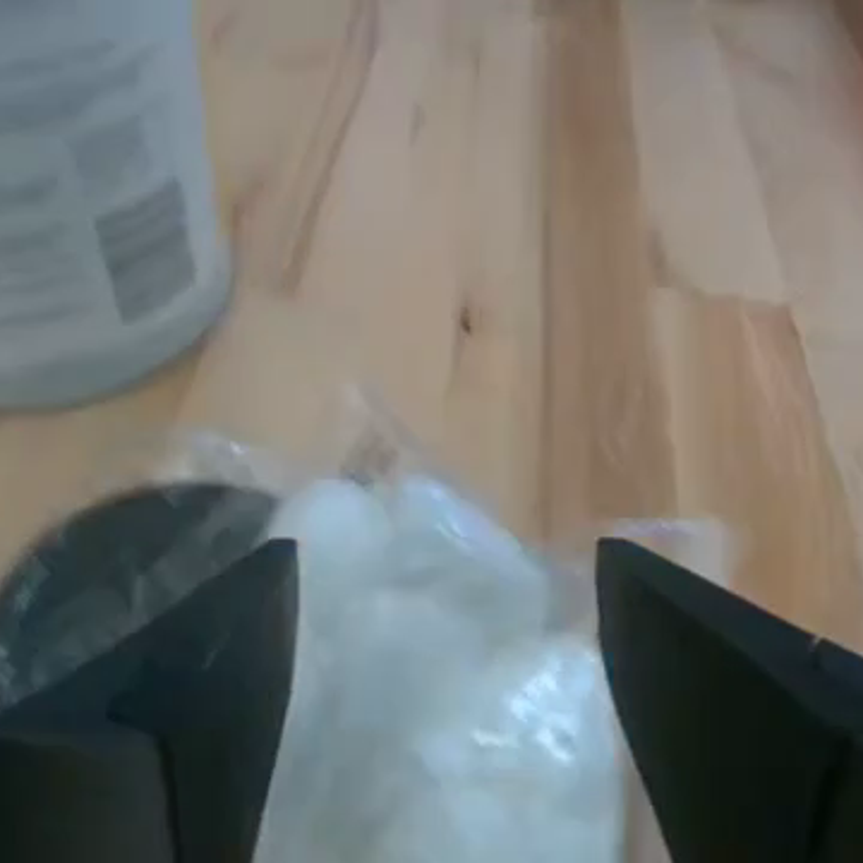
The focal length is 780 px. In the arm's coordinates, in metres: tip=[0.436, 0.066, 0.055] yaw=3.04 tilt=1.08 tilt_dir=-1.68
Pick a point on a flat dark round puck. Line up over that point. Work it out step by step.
Flat dark round puck: at (109, 576)
Going straight down, the gripper lands at: (436, 723)
Gap right in the image: about -0.071 m
Gap up in the image: about 0.032 m
Image right, in the arm's axes = (cos(yaw), sin(yaw)) = (cos(3.04), sin(3.04)) = (-0.995, 0.101)
Image up, in the arm's axes = (-sin(yaw), cos(yaw)) = (-0.101, -0.995)
Move = gap right * image right + gap up * image up = -0.071 * (-0.995, 0.101) + 0.032 * (-0.101, -0.995) = (0.067, -0.039) m
Goal = tip + move = (0.436, 0.066) + (0.067, -0.039) = (0.503, 0.027) m
Length of the move = sqrt(0.067^2 + (-0.039)^2) = 0.078 m
Lined up to begin with (within 0.02 m)? 0.078 >= 0.02, so no
